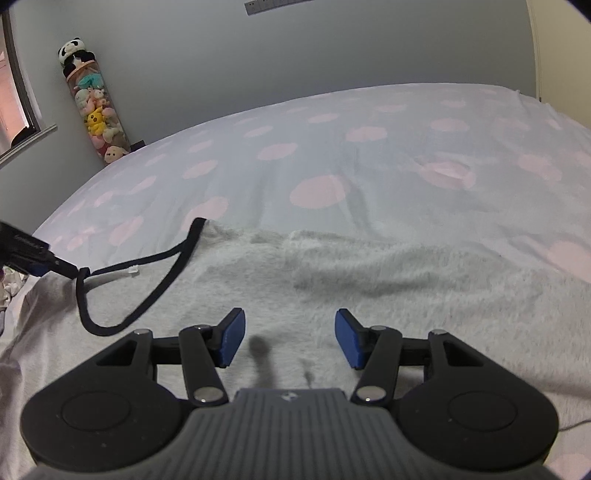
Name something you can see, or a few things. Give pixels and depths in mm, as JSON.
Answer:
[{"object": "soft-toy column", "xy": [97, 111], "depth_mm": 1397}]

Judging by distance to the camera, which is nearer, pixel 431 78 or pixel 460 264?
pixel 460 264

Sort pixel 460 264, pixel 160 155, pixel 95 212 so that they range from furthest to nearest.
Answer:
pixel 160 155 > pixel 95 212 > pixel 460 264

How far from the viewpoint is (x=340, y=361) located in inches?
5.82

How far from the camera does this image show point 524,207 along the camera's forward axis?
0.657ft

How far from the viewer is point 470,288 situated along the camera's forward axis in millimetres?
159

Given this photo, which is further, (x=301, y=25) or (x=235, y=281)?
(x=301, y=25)

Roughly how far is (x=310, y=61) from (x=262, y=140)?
114.6 cm

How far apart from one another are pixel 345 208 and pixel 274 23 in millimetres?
1529

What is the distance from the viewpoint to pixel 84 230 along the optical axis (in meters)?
0.429

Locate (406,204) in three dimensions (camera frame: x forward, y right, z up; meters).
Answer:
(0.246, 0.106, 0.042)

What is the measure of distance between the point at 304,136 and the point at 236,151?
0.133 meters

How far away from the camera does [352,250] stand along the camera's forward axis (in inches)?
7.90

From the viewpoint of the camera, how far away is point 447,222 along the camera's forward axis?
21.5 centimetres

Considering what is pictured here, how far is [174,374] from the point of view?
0.504ft

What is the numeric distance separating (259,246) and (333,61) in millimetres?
1488

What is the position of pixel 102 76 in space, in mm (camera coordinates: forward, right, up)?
(1353, -1411, 1257)

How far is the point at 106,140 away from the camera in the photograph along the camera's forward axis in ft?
5.116
